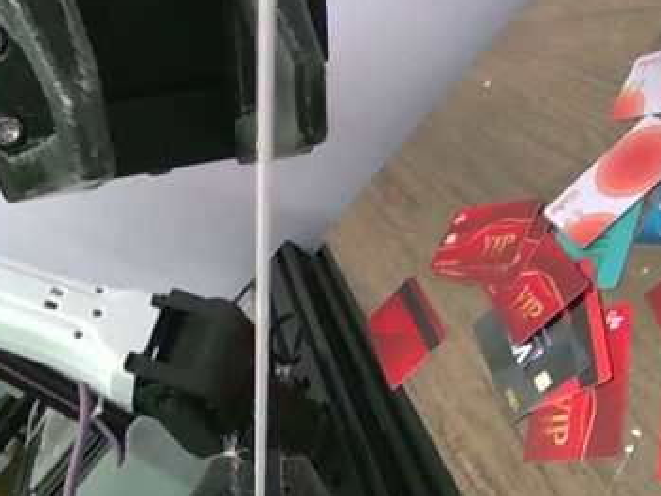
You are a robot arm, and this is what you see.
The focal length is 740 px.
farther item, the spot at (648, 137) vs the spot at (489, 192): spot at (489, 192)
farther item, the spot at (10, 131) vs the spot at (468, 301): spot at (468, 301)
farther item, the spot at (358, 426) vs the spot at (218, 265): spot at (218, 265)
viewer distance to the spot at (637, 383) (cm): 37.0
